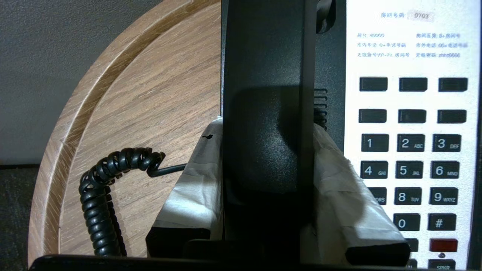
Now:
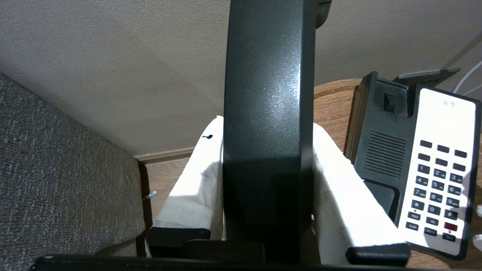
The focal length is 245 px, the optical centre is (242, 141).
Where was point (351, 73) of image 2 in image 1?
out of view
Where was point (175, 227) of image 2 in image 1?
on the gripper
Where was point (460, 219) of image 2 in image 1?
[462, 225]
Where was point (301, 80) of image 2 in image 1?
moved
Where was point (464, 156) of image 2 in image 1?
[461, 86]
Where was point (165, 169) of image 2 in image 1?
hidden
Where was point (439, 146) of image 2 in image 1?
[404, 82]
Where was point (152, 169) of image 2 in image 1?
hidden
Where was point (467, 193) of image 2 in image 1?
[473, 167]
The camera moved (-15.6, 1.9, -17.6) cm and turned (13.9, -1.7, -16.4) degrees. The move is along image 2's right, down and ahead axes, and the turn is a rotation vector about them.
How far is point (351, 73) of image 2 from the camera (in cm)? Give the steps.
In image 1: out of view, so can't triangulate
Estimated depth ≈ 55.1 cm
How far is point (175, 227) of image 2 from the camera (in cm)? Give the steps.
In image 1: it moves with the camera, so can't triangulate
Estimated depth ≈ 6.4 cm
